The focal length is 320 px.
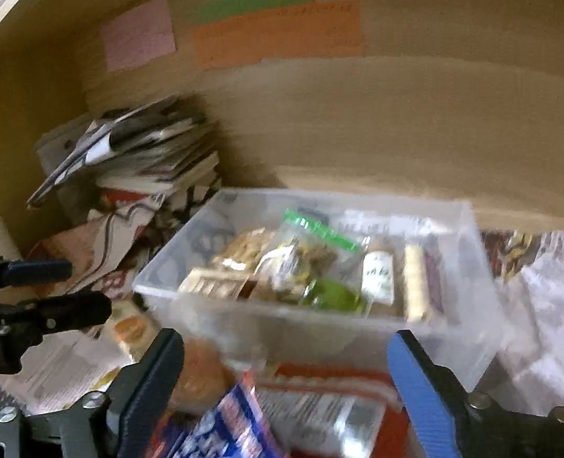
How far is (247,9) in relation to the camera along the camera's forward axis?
30.2 cm

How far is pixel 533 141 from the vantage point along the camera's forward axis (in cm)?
25.3

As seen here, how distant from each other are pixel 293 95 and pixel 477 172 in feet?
0.727

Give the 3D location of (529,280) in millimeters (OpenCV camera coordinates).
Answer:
(261, 50, 265)

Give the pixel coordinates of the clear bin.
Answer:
[320,268]

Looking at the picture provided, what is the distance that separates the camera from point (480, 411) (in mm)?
61

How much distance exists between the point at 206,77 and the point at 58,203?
30.9 cm

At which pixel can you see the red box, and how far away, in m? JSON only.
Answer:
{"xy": [336, 409], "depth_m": 0.142}

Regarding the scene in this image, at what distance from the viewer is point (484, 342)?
147 millimetres

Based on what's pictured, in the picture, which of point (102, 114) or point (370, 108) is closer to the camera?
point (370, 108)

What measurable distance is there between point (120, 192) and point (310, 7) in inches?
12.95

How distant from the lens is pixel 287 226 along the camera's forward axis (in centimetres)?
31.6

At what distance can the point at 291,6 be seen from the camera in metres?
0.285

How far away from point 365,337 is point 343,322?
0.017m

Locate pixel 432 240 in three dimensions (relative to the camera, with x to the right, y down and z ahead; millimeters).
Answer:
(158, 10, 314)

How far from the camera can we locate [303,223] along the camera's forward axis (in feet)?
1.005

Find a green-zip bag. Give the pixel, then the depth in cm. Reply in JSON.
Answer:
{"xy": [320, 231], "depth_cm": 29.2}

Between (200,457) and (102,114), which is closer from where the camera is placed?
(200,457)

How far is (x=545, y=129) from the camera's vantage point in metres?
0.240

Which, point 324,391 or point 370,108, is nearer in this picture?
point 324,391
